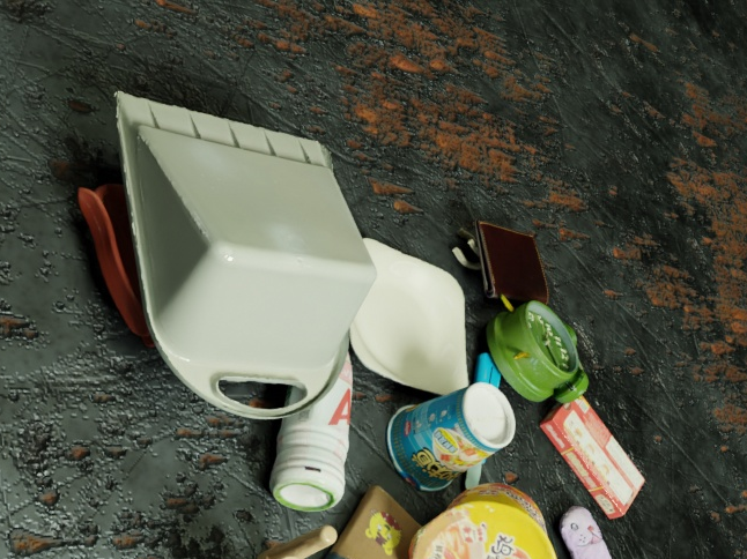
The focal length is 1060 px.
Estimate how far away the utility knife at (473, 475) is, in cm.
119.4
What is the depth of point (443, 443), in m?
1.044
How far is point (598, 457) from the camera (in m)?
1.294
